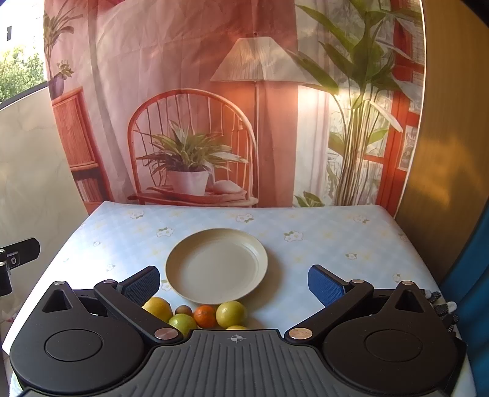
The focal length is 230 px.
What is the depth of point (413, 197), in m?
0.591
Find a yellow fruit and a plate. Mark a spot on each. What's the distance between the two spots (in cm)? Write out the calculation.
Yellow fruit: pixel (229, 313), depth ≈ 31.5 cm
Plate: pixel (214, 266), depth ≈ 44.6 cm
Gap in the image plane ≈ 5.3 cm
Depth gap = 44.6 − 31.5 = 13.1 cm
Distance = √(gap in the image plane² + depth gap²) = √(5.3² + 13.1²) = 14.1 cm
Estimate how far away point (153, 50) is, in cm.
47.4
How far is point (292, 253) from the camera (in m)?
0.468
